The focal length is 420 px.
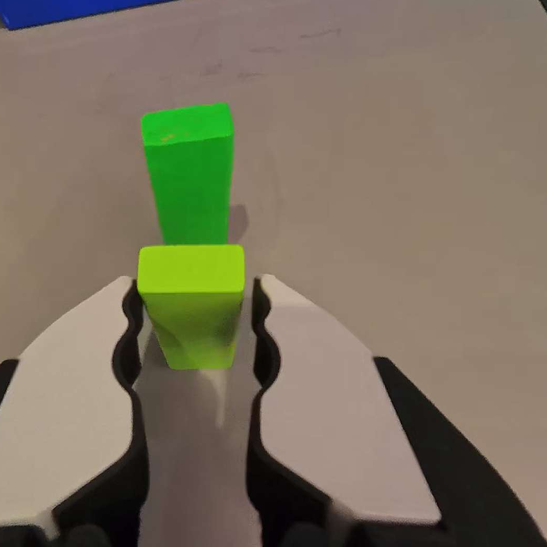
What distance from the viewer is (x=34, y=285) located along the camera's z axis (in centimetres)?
19.6

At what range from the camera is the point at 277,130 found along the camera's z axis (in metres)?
0.255

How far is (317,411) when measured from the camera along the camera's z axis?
3.22 inches

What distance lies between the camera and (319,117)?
26.3 cm

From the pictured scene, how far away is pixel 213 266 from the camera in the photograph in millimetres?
115

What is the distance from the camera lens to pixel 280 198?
0.236 meters

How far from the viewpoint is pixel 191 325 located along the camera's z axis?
0.136 metres

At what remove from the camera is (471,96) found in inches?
11.12
